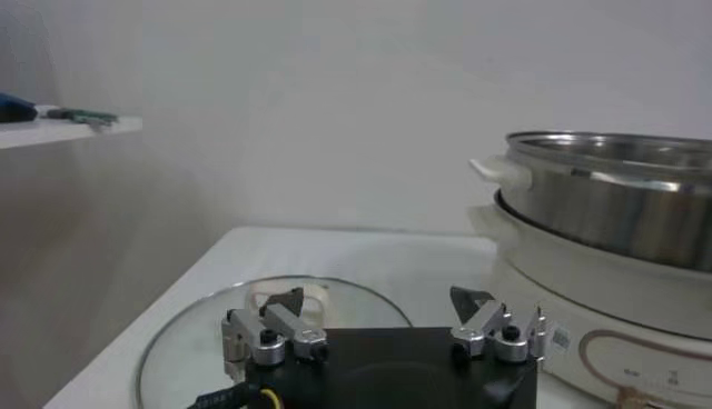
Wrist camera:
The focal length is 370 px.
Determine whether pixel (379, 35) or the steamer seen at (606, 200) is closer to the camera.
steamer seen at (606, 200)
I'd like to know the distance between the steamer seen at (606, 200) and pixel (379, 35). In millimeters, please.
467
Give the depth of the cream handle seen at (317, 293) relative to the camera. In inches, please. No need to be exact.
15
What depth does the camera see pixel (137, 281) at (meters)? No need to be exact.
0.79
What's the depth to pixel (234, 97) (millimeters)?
659
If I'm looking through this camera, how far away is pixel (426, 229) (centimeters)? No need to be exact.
72
